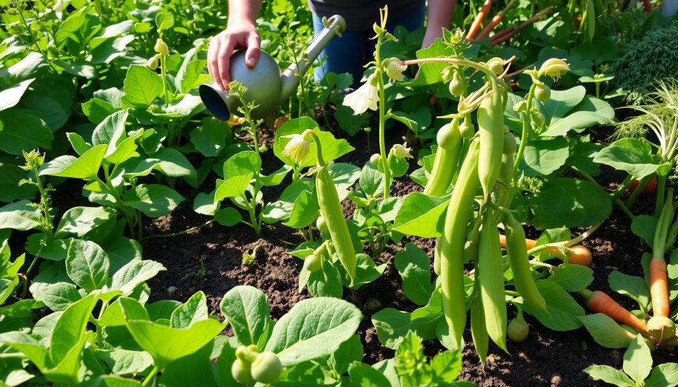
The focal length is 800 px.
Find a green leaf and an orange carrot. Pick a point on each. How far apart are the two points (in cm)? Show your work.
Green leaf: pixel (169, 335), depth ≈ 50.5 cm
Orange carrot: pixel (574, 252), depth ≈ 71.6 cm
Gap across the image ≈ 32.2 cm
Depth gap = 71.6 - 50.5 = 21.1 cm
Distance = sqrt(gap across the image^2 + depth gap^2) = sqrt(32.2^2 + 21.1^2) = 38.5 cm
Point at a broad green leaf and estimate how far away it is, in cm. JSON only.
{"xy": [313, 329], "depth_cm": 55.3}
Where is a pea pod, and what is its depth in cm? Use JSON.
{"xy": [457, 244], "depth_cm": 56.6}
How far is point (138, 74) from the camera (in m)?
0.84
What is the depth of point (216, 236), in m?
0.81
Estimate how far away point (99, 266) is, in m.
0.66
